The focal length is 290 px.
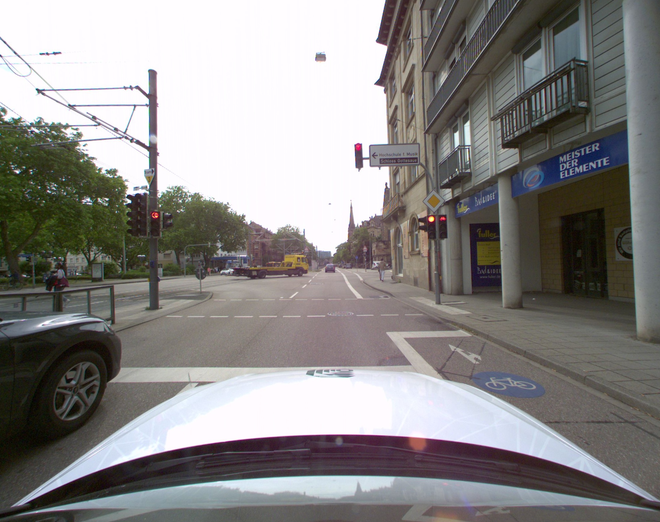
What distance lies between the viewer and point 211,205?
68.7 meters

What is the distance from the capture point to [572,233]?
36.7 ft

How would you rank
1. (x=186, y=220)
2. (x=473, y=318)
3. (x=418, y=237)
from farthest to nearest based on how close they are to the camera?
(x=186, y=220), (x=418, y=237), (x=473, y=318)

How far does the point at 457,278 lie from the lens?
39.7 ft

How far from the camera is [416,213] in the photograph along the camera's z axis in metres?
15.6

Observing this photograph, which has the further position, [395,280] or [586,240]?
[395,280]

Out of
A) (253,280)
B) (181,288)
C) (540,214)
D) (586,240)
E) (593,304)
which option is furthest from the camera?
(253,280)

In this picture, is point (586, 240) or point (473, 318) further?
point (586, 240)

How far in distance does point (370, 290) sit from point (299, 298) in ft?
18.2

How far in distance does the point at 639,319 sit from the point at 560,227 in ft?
25.1

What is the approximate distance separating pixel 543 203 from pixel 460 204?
3624 millimetres

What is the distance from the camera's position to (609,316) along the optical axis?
682 centimetres

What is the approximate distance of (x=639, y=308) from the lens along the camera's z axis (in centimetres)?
488

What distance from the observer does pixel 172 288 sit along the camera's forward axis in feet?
62.5

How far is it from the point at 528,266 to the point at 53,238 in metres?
87.7

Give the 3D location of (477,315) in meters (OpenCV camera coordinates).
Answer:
(3.91, 1.42, 7.74)

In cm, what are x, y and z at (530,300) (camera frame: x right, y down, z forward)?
(662, 129, 966)

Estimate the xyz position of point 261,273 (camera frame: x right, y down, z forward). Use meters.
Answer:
(-7.54, 1.36, 30.92)

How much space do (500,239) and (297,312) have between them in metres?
6.47

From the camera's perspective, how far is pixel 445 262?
1241 centimetres

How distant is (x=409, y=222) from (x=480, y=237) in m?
4.90

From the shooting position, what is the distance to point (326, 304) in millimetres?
10457

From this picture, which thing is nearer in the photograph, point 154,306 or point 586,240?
point 154,306
